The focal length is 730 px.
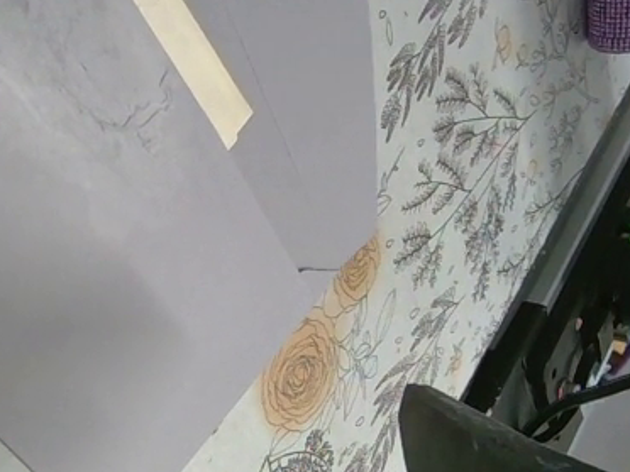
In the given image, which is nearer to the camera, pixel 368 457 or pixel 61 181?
pixel 61 181

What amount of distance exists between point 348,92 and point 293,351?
81mm

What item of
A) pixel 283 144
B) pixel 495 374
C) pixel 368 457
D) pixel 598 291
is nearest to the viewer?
pixel 283 144

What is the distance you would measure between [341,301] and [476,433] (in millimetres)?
134

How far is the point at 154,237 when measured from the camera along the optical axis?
17.6 cm

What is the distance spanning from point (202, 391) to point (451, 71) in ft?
0.50

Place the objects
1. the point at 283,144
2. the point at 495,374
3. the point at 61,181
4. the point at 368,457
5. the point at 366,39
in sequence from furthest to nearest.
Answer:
1. the point at 495,374
2. the point at 368,457
3. the point at 366,39
4. the point at 283,144
5. the point at 61,181

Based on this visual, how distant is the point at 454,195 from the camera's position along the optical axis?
30.0 centimetres

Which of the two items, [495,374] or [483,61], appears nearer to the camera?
[483,61]

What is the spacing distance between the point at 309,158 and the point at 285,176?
0.038 feet

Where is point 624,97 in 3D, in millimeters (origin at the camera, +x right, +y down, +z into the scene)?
(174, -78, 461)

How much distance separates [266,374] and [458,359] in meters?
0.13

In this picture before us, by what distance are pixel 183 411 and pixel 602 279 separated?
0.30 metres

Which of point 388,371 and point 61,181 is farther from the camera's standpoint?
point 388,371

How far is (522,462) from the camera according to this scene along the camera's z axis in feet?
0.33

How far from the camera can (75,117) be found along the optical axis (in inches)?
6.06

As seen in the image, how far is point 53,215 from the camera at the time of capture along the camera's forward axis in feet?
0.50

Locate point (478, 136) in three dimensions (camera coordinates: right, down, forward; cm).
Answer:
(6.3, -3.9, 30.8)

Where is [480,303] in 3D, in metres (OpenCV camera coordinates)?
(0.071, 0.031, 0.334)

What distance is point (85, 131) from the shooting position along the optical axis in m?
0.16

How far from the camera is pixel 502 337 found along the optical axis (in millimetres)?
379

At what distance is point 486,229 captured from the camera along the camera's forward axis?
32.8 cm

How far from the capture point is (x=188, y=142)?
0.595 feet
